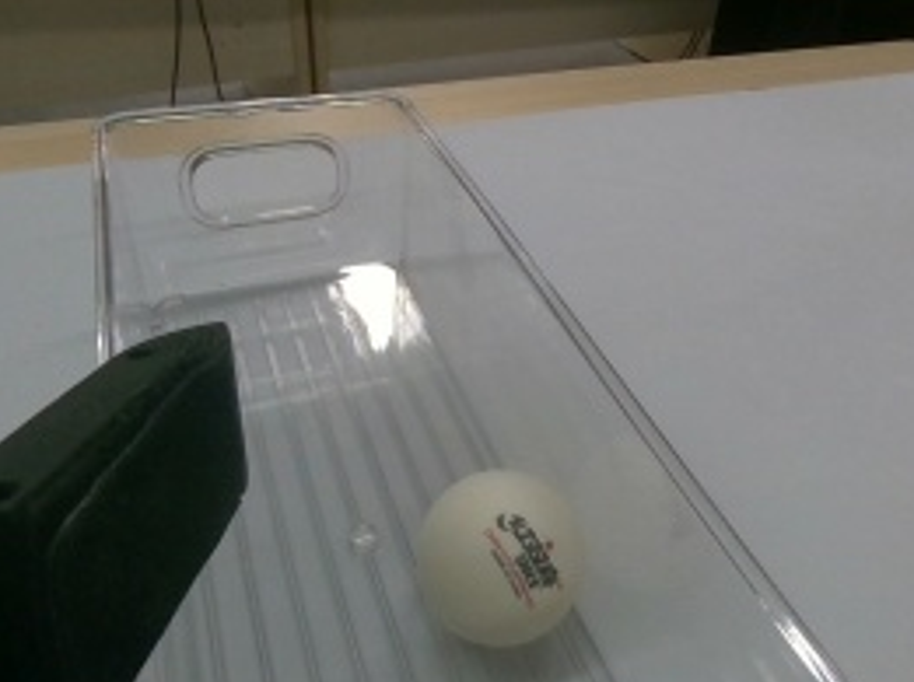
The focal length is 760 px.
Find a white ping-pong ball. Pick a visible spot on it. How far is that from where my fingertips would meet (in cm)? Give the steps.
Where the fingertips would meet: pixel (579, 355), depth ≈ 11.4 cm
White ping-pong ball: pixel (502, 557), depth ≈ 16.7 cm
Ahead = object depth − fingertip depth = 16.7 − 11.4 = 5.3 cm
Right of the fingertips ≈ -1.2 cm
Down from the fingertips ≈ 4.8 cm
Straight-line distance = √(ahead² + right² + down²) = √(5.3² + (-1.2)² + 4.8²) = 7.3 cm
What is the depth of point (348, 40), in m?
1.50
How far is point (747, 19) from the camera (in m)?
1.47
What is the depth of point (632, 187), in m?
0.38
